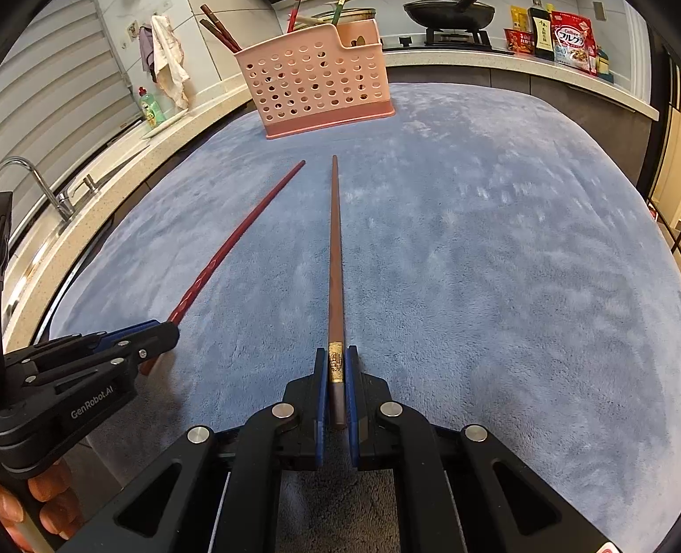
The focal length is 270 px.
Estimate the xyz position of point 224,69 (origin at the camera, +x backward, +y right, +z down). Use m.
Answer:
(-0.686, -0.396, -0.727)

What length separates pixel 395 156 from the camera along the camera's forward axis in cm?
23.6

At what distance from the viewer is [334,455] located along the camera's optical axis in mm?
96

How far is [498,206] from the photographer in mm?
168

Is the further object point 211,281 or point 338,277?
point 211,281

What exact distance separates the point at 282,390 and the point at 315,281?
2.61 inches

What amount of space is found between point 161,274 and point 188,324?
8.0 centimetres

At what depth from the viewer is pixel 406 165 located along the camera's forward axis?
0.731 ft

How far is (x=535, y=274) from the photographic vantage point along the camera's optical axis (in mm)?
127

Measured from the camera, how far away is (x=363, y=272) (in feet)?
0.514

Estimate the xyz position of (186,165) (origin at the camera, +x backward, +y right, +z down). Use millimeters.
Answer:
(-401, -271, -201)

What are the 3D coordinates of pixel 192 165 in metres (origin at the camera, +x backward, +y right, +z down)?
(-0.389, -0.250, -0.192)

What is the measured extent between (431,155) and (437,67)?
0.575 m

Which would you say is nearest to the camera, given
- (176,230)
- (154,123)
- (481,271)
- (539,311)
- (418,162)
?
(539,311)

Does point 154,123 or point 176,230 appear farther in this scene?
point 154,123

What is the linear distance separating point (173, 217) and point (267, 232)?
158 mm

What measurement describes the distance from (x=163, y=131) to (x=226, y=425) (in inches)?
36.20

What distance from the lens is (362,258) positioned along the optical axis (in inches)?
6.44

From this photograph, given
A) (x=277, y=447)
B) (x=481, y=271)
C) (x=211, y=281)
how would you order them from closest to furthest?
(x=277, y=447), (x=481, y=271), (x=211, y=281)

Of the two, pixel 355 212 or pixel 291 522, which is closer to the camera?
pixel 291 522

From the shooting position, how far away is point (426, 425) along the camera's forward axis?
0.068m

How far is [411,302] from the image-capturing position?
0.137 meters

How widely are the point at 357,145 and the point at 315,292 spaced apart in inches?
7.48
